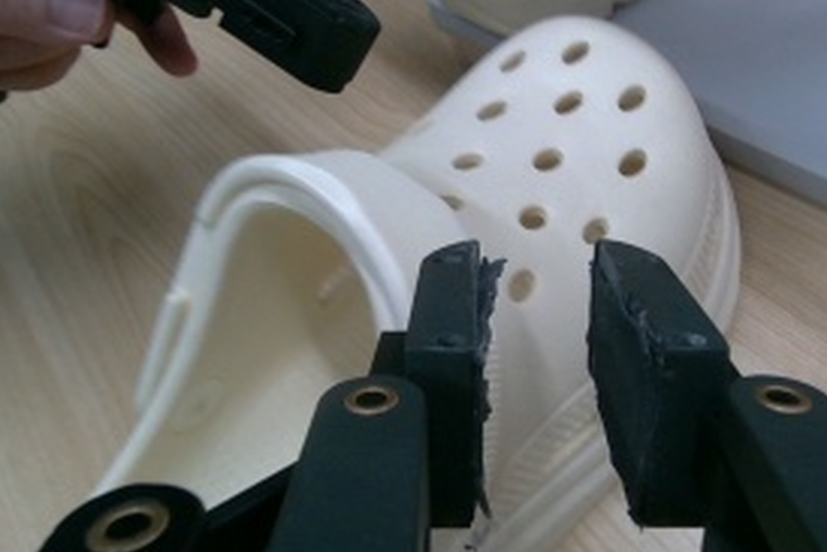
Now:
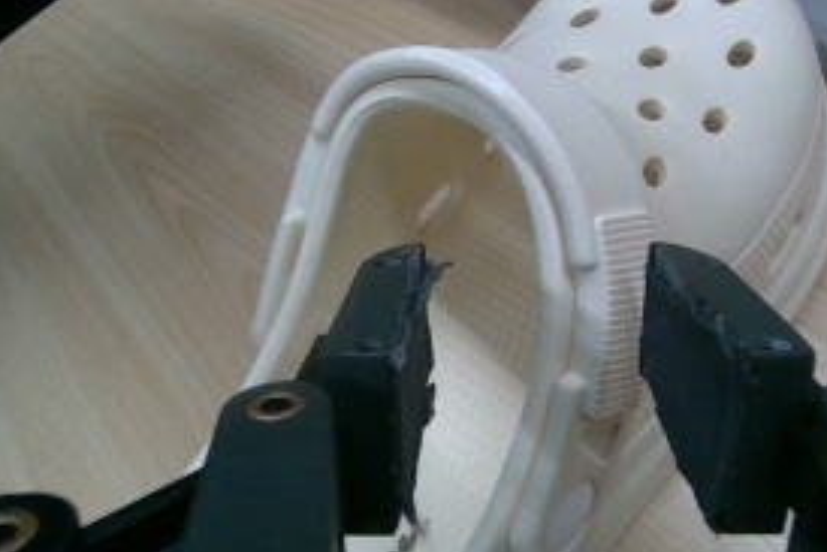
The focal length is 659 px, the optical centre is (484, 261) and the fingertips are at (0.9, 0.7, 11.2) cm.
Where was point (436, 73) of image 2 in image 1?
[302, 188]
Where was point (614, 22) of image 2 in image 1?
[517, 118]
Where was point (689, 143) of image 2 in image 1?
[564, 256]
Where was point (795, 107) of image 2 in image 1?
[678, 223]
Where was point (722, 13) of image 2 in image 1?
[621, 119]
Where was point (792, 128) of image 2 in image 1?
[671, 244]
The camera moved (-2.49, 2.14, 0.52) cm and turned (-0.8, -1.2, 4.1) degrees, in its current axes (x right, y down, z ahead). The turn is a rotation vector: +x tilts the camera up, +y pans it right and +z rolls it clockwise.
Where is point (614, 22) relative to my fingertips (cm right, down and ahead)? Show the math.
Match in image 1: (517, 118)
Lens distortion: small
Without the rotation = (517, 118) rotated by (0.8, 1.2, -4.1) degrees = (520, 106)
Disparity in x = 520 − 614 = -94 px
Pixels from centre = 520 − 484 = 36 px
Depth = (focal length × move right − pixels from centre × move ahead) ÷ disparity = (659 × (-2.49) − 36 × 0.52) ÷ (-94) = (-1640.91 − 18.72) ÷ (-94) = -1659.63 ÷ (-94) = 17.7 cm
Right of the camera = (x − centre x) × depth ÷ focal length = (614 − 484) × 17.7 ÷ 659 = 3.5 cm
Down from the camera = (y − centre y) × depth ÷ focal length = (22 − 261) × 17.7 ÷ 659 = -6.4 cm
From the fingertips = (right, down, depth) − fingertips = (3.5, -6.4, 17.7) − (0.9, 0.7, 11.2) = (2.6, -7.1, 6.5) cm
Would closing now pinch that exact spot? no
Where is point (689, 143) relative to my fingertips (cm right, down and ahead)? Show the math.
Match in image 1: (564, 256)
Lens distortion: small
Without the rotation = (564, 256) rotated by (0.8, 1.2, -4.1) degrees = (577, 241)
Disparity in x = 577 − 689 = -112 px
Pixels from centre = 577 − 484 = 93 px
Depth = (focal length × move right − pixels from centre × move ahead) ÷ disparity = (659 × (-2.49) − 93 × 0.52) ÷ (-112) = (-1640.91 − 48.36) ÷ (-112) = -1689.27 ÷ (-112) = 15.1 cm
Right of the camera = (x − centre x) × depth ÷ focal length = (689 − 484) × 15.1 ÷ 659 = 4.7 cm
Down from the camera = (y − centre y) × depth ÷ focal length = (143 − 261) × 15.1 ÷ 659 = -2.7 cm
From the fingertips = (right, down, depth) − fingertips = (4.7, -2.7, 15.1) − (0.9, 0.7, 11.2) = (3.8, -3.4, 3.9) cm
Would closing now pinch that exact spot? no
